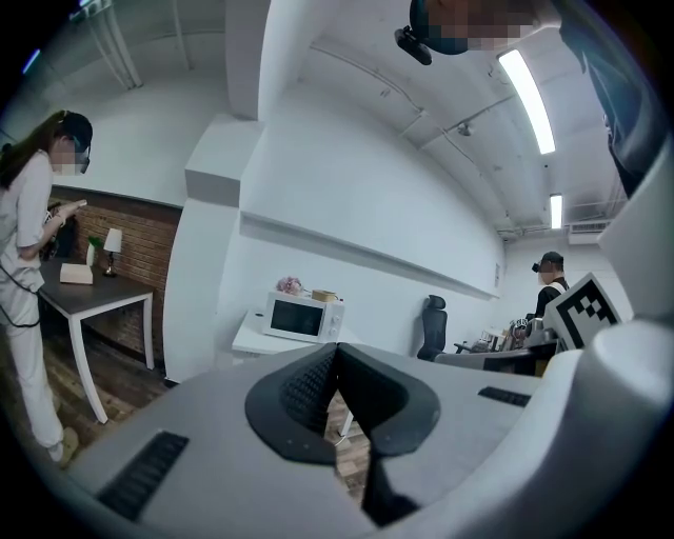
Question: What's the distance between the surface at (251,246) and the surface at (376,161)?
[A] 1.49 metres
[B] 0.14 metres
[C] 0.31 metres
[D] 0.68 metres
Answer: A

Question: How much more depth does the surface at (376,161) have than the surface at (279,211)?
[A] 0.51 metres
[B] 0.35 metres
[C] 0.25 metres
[D] 0.74 metres
Answer: B

Question: Depth to the surface at (402,264), please.
[A] 1.73 metres
[B] 2.89 metres
Answer: A

